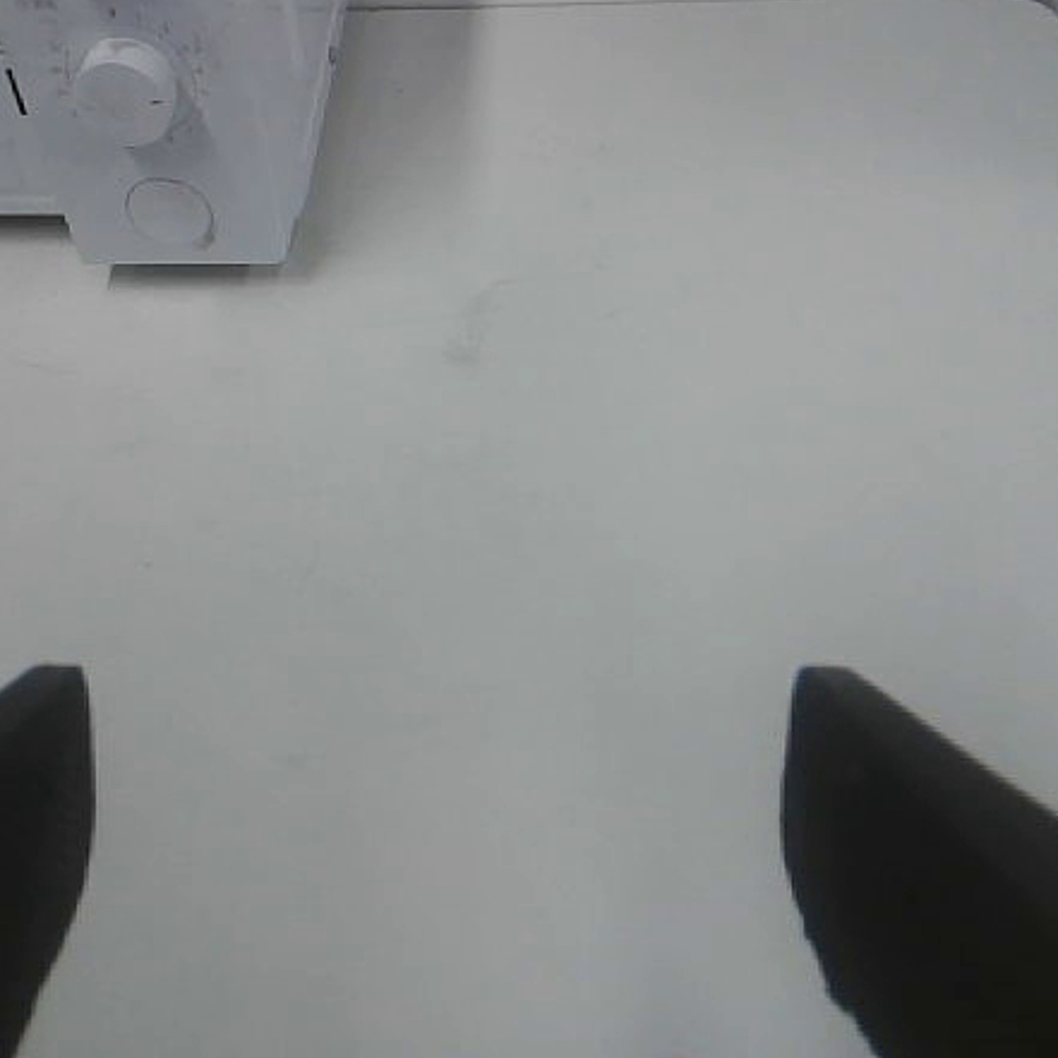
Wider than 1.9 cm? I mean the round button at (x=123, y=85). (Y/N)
Y.
